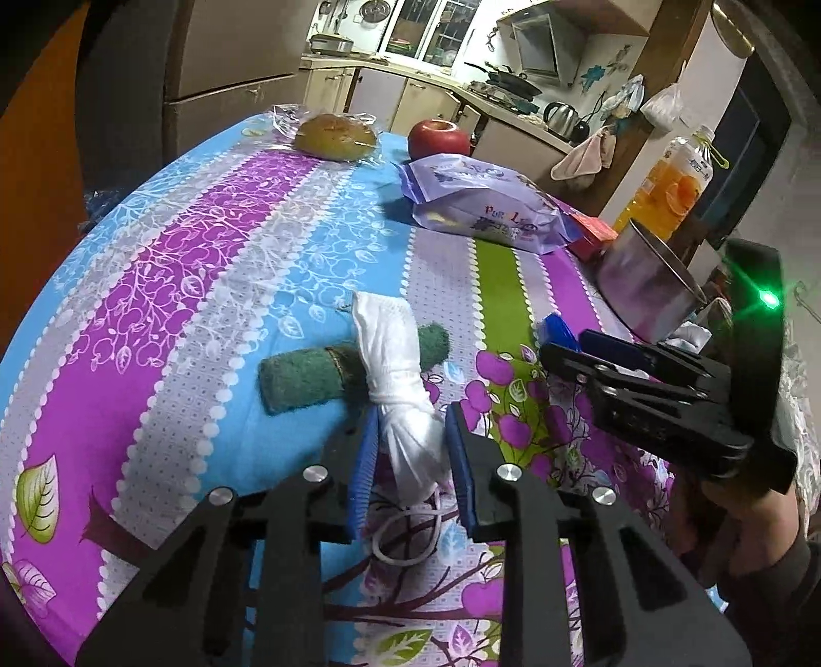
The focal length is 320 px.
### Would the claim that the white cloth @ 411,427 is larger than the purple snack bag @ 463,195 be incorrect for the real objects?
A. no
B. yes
B

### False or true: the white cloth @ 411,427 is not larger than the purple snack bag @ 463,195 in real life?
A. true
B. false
A

